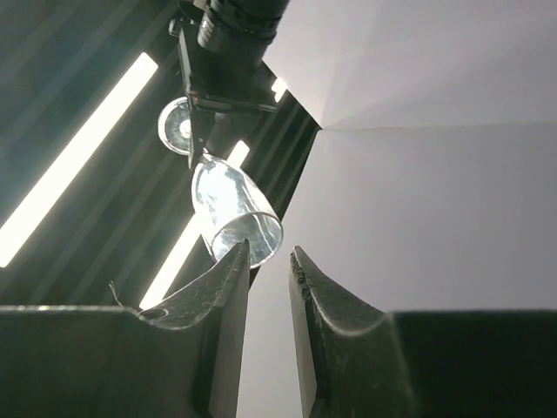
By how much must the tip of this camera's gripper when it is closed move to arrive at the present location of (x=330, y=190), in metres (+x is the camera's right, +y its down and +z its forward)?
(0.152, -0.073, 0.733)

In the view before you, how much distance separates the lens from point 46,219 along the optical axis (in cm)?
139.4

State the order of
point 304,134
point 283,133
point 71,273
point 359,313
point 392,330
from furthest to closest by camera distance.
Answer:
point 304,134 > point 283,133 > point 71,273 > point 359,313 > point 392,330

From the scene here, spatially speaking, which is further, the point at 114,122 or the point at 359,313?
the point at 114,122

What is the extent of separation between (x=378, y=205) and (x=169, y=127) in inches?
21.38

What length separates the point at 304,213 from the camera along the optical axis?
0.894m

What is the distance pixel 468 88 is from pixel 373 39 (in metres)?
0.207

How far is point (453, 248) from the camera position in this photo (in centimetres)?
63.0

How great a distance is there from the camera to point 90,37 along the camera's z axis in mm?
1443

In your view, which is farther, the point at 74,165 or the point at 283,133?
the point at 283,133

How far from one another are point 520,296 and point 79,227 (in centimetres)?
157.6

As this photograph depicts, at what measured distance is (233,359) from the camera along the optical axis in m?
0.100

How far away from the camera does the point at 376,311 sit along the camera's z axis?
0.079 meters

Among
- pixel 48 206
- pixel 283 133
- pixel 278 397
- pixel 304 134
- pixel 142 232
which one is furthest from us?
pixel 304 134

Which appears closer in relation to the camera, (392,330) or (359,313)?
(392,330)

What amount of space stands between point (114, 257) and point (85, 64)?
0.871 m

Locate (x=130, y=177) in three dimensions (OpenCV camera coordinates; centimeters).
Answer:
(-68.5, -16.6, 165.1)

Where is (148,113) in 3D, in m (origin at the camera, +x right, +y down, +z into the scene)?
(-0.613, -0.484, 1.684)

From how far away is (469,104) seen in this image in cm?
68.8

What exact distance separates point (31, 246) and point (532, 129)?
1667mm

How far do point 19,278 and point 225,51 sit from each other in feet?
4.949

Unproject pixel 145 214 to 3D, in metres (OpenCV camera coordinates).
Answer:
(-0.647, 0.017, 1.745)

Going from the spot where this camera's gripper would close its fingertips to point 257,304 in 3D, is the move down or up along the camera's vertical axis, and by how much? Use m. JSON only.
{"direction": "down", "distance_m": 0.210}

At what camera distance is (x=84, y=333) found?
0.033 metres

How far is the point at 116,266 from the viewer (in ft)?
5.440

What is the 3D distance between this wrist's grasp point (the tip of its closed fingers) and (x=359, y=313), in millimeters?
75

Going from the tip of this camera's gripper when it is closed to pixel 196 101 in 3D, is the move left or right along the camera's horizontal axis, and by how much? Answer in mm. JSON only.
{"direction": "left", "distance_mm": 59}
